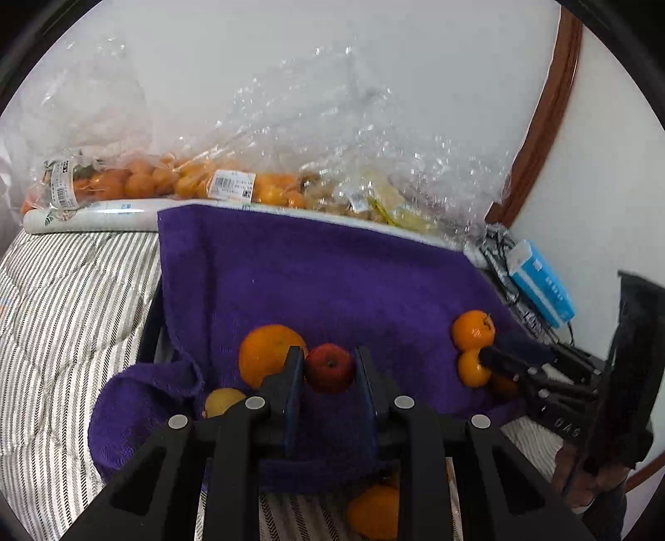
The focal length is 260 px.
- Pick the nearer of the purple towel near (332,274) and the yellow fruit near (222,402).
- The yellow fruit.
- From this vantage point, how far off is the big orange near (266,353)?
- Around 12.7 centimetres.
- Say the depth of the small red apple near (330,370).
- Around 11.0 centimetres.
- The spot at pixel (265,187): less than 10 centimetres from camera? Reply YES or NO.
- NO.
